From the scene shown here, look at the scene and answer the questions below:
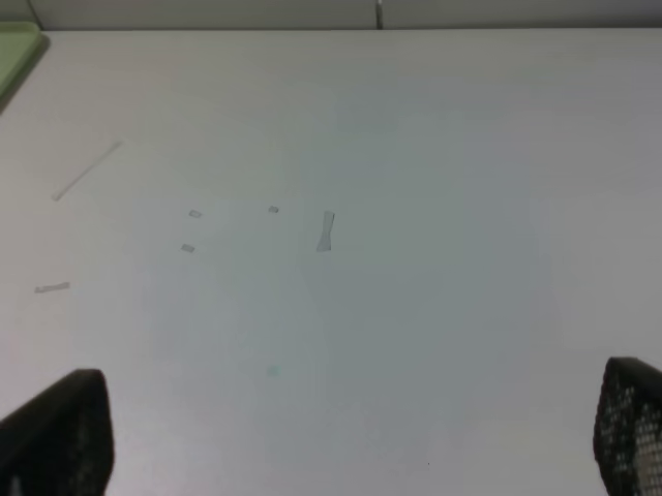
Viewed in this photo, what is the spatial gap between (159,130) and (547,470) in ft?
1.309

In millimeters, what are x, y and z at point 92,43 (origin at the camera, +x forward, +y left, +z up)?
(643, 241, 213)

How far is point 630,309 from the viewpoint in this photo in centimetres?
37.7

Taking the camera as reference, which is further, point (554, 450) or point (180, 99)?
point (180, 99)

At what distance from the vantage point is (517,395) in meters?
0.350

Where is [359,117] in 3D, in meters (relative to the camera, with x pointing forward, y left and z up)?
(0.522, -0.026, 0.113)

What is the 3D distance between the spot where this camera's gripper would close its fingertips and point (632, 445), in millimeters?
49

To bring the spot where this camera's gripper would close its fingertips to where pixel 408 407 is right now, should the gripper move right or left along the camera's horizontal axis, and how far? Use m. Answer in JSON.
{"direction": "right", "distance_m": 0.040}

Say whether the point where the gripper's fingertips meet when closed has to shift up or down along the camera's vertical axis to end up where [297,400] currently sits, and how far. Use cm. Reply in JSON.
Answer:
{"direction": "down", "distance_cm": 5.5}

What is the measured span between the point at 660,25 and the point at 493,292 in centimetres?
33.8

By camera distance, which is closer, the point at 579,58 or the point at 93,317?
the point at 93,317

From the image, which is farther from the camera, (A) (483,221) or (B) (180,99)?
(B) (180,99)

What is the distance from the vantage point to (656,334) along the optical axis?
36.5 cm

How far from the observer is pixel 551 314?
38.0 cm

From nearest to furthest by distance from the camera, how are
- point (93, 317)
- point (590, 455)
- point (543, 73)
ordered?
1. point (590, 455)
2. point (93, 317)
3. point (543, 73)

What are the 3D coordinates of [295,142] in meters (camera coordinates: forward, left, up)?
(0.510, 0.028, 0.090)

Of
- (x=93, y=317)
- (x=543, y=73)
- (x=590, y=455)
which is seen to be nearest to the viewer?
(x=590, y=455)

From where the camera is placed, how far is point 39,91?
59.7cm

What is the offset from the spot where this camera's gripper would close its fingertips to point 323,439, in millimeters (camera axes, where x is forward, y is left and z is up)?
(226, 8, -73)

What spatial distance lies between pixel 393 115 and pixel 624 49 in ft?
0.686

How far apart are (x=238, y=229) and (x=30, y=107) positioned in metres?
0.272

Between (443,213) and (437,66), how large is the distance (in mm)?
177

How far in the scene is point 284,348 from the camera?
1.258 ft

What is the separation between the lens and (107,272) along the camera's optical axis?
43.9 cm

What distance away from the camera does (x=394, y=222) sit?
442 millimetres

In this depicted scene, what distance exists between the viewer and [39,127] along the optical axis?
0.558m

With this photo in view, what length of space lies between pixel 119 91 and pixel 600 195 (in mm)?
424
